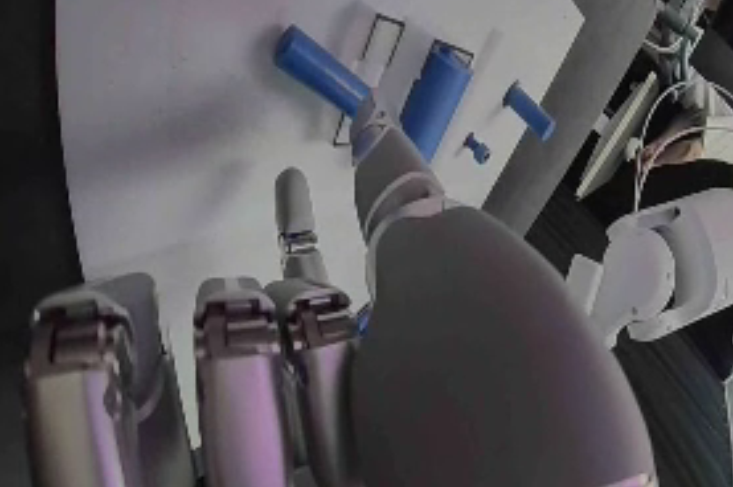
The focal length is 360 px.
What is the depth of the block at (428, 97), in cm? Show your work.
True size ≈ 2.6 cm
Edge pixels: (410, 89), (456, 110)
Apparent size = √((456 − 410)² + (110 − 89)²) = 51 px
Distance from the camera = focal length × true size ÷ apparent size = 360 × 2.6 ÷ 51 = 18.4 cm
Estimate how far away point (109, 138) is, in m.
0.105
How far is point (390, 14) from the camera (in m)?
0.161
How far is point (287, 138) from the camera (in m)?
0.166
